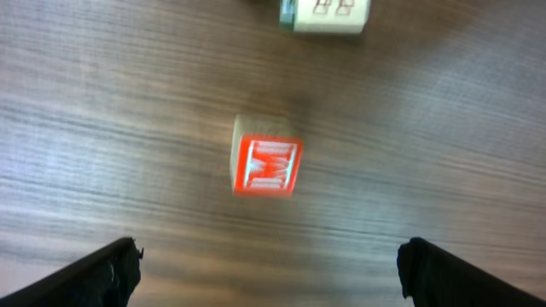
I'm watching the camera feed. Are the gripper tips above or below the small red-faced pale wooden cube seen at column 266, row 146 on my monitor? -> below
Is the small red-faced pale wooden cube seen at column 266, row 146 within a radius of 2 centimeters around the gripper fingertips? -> no
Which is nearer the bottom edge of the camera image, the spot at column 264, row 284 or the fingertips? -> the spot at column 264, row 284
